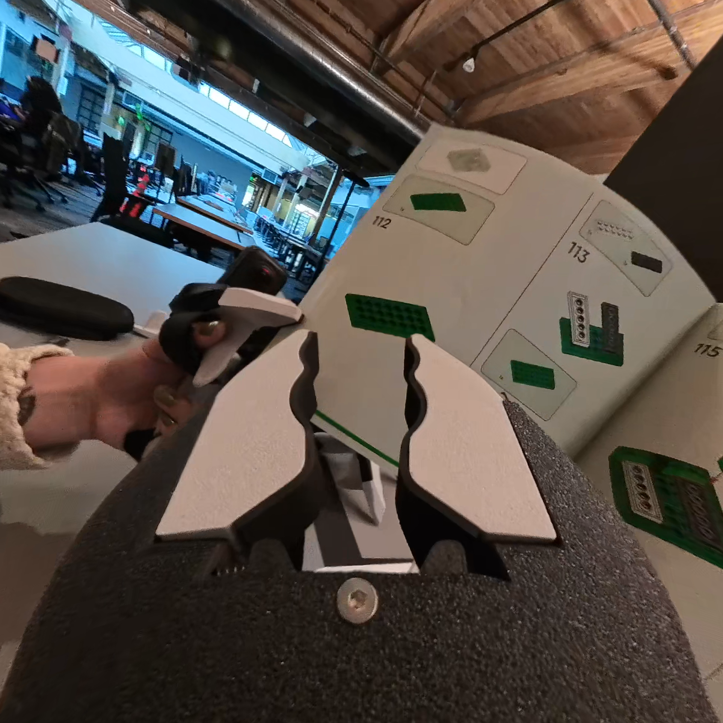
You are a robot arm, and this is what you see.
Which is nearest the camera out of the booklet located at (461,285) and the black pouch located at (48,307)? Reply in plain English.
Weighing the booklet located at (461,285) against the black pouch located at (48,307) for camera distance, the nearer is the booklet.

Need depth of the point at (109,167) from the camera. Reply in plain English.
The point at (109,167) lies at roughly 255.5 cm from the camera.

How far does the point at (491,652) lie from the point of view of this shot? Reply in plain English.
The point at (491,652) sits 4.4 cm from the camera.

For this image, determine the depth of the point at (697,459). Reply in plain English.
From the viewpoint of this photo, the point at (697,459) is 16.8 cm away.

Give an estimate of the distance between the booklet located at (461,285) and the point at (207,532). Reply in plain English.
A string stretched from the booklet located at (461,285) to the point at (207,532) would measure 15.5 cm.

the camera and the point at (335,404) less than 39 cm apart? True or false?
True

